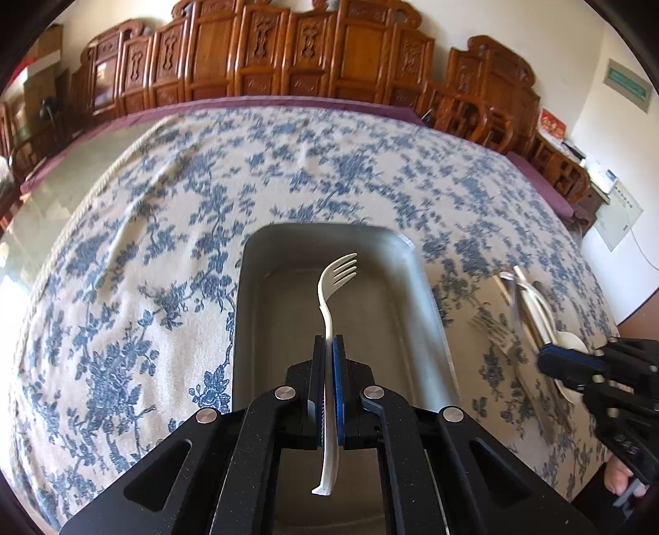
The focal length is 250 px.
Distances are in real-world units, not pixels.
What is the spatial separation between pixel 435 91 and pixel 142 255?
1229 mm

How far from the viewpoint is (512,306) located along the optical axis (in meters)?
0.233

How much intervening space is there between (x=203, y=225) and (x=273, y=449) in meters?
0.239

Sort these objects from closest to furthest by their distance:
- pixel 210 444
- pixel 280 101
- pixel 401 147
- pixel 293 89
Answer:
pixel 210 444 → pixel 401 147 → pixel 280 101 → pixel 293 89

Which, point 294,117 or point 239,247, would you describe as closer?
point 239,247

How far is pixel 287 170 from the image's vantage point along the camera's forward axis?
314mm

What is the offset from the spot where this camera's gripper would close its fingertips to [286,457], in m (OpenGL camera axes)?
(-0.027, -0.079, -0.002)

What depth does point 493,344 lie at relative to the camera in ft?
0.662

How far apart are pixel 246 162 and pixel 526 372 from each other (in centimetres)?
43.2

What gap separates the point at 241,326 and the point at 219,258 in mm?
103

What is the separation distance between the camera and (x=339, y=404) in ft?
0.250

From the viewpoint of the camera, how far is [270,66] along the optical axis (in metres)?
0.827

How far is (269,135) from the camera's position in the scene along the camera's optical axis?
382 mm

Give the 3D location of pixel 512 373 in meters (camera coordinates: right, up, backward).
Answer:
(0.177, -0.090, -0.185)

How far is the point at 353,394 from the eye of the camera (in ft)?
0.266

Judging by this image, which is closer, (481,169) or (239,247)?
(239,247)

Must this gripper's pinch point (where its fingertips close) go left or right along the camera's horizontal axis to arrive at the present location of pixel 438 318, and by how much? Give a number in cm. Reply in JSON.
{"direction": "right", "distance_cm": 6.9}

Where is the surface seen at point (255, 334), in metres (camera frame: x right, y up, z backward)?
(-0.054, -0.040, -0.177)

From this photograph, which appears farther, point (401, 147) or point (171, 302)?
point (401, 147)

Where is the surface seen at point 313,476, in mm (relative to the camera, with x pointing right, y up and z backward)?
(-10, -127, -127)

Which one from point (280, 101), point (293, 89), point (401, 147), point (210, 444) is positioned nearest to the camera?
point (210, 444)

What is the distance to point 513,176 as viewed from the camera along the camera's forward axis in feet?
1.622

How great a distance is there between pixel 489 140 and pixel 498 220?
0.666 m

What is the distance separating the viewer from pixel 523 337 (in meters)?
0.211

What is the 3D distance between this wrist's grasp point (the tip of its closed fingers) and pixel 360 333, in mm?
67

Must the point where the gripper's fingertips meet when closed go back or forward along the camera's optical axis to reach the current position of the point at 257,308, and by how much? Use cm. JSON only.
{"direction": "forward", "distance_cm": 5.7}

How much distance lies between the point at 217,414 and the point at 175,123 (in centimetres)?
59.5
